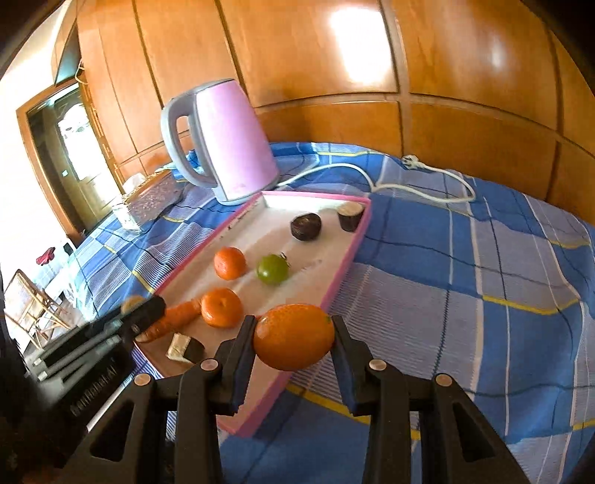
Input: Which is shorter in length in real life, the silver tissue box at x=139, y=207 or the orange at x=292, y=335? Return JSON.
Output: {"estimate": "orange"}
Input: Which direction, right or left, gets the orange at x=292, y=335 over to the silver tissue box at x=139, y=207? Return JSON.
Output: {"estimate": "left"}
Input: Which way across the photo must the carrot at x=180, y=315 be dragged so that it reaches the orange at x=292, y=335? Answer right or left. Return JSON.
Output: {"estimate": "right"}
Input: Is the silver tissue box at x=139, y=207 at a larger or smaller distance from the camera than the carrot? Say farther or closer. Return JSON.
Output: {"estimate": "farther"}
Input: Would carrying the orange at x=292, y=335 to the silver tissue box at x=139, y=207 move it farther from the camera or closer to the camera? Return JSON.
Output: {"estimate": "farther"}
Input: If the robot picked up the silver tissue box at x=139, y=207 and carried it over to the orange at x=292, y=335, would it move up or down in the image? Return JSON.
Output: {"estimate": "down"}
